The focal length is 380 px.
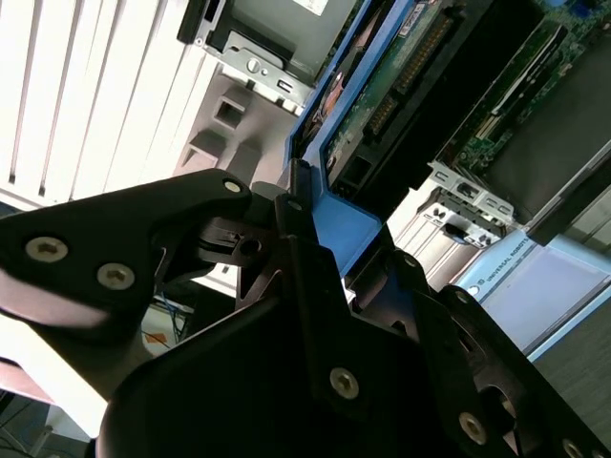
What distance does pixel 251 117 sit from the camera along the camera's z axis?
459 mm

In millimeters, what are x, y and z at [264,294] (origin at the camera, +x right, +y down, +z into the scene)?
(-10, 17, 98)

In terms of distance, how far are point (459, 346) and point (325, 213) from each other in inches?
2.39

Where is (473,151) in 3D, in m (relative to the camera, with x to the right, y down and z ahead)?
(0.207, -0.093, 0.463)

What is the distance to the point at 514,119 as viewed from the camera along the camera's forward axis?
44.0 cm

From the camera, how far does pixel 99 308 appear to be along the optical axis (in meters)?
0.063

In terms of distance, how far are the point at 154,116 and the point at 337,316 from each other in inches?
18.19

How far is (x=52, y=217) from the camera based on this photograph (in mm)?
73

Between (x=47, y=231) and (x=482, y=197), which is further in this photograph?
(x=482, y=197)

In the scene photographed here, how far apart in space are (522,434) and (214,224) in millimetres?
93

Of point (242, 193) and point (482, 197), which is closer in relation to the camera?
point (242, 193)

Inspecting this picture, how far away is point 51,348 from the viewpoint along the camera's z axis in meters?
0.063

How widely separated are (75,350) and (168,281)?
3.3 cm

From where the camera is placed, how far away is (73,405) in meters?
0.066

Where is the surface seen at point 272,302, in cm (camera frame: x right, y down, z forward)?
(-0.7, 1.7, 8.5)

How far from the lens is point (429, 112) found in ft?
0.399

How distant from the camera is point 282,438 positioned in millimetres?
60

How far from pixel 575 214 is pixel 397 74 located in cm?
29.5

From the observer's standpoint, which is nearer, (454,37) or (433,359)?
(433,359)

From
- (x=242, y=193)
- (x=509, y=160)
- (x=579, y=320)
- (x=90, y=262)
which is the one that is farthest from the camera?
(x=579, y=320)

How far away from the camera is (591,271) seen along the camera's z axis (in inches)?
21.22

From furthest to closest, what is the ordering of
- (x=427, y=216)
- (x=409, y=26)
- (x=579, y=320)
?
(x=579, y=320) → (x=427, y=216) → (x=409, y=26)

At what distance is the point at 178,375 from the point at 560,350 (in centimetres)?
224.3
